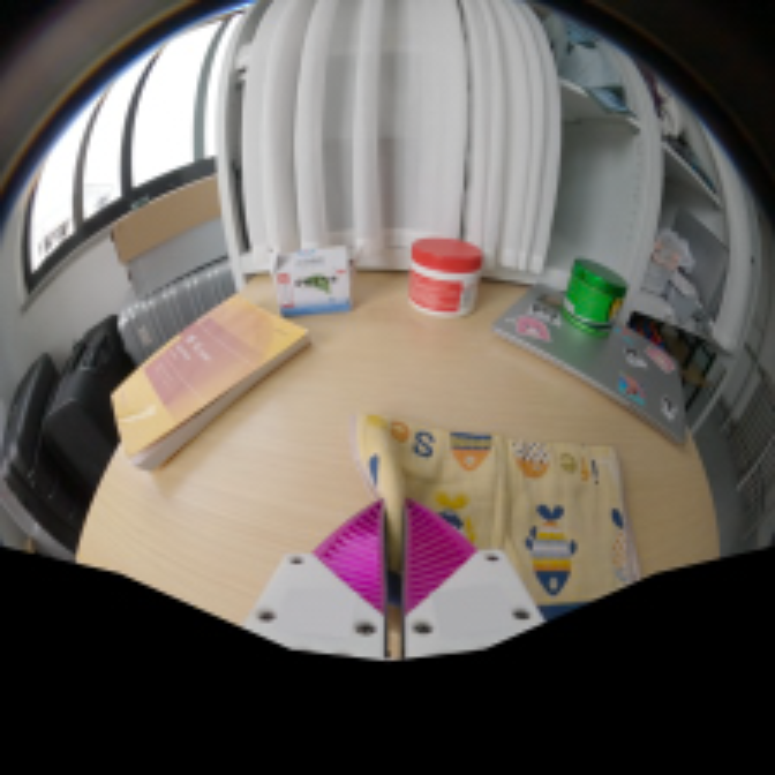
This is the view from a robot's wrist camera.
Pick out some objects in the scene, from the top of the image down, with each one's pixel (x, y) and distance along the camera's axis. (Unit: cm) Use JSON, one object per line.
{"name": "red and white jar", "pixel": [444, 275], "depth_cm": 35.2}
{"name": "small white box", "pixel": [316, 281], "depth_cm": 37.4}
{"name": "green can", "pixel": [593, 299], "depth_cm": 32.8}
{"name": "silver suitcase", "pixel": [147, 323], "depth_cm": 55.8}
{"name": "thick yellow book", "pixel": [230, 347], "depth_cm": 31.5}
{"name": "gray laptop", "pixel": [621, 365], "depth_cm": 31.0}

